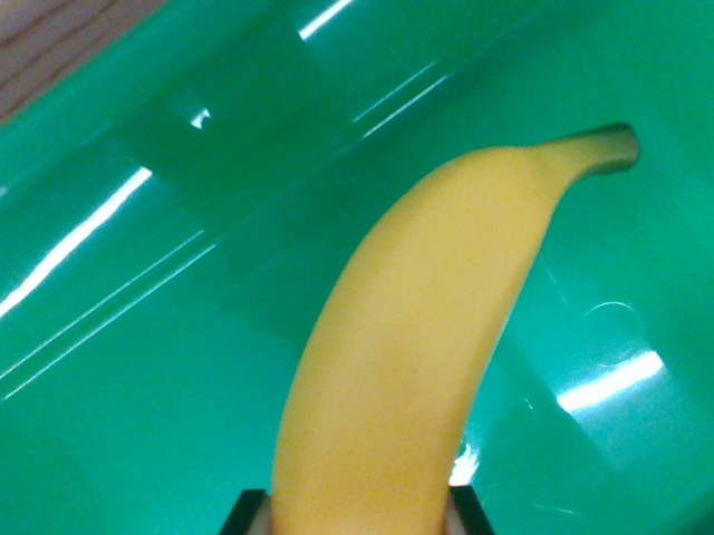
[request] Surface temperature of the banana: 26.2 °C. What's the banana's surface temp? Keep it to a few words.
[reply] 26.2 °C
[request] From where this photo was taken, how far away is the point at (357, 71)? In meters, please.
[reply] 0.243 m
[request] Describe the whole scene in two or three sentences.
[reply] A yellow banana fills the middle of the view, with dark gripper tips on both sides of it at the bottom edge. Behind it is a glossy green plastic container with bright light reflections. A bit of brown, wood-like surface shows in the top left corner.
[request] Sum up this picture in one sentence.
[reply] A yellow banana with a dark green stem tip is seen close up between the gripper's fingers, above a shiny green plastic surface.
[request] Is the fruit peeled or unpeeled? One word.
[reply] Unpeeled
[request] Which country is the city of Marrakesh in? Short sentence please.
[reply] Marrakesh is in Morocco.
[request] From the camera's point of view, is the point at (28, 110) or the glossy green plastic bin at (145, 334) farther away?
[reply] The glossy green plastic bin at (145, 334)
